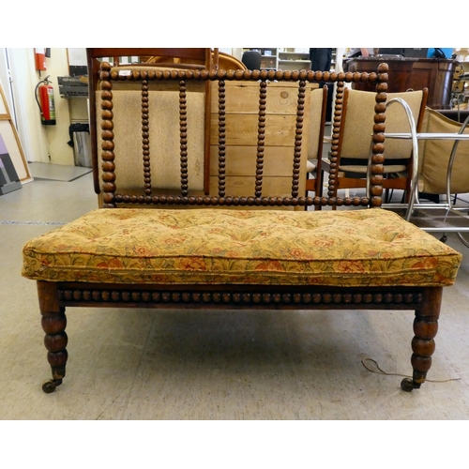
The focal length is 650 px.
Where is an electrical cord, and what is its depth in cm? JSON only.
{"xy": [397, 374], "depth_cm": 191.2}
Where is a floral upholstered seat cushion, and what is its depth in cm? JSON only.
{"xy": [240, 249], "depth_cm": 171.2}
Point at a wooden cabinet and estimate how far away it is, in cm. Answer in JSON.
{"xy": [249, 139], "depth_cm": 245.7}
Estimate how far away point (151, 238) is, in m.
1.751
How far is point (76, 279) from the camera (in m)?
1.728
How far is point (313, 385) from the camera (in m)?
1.862
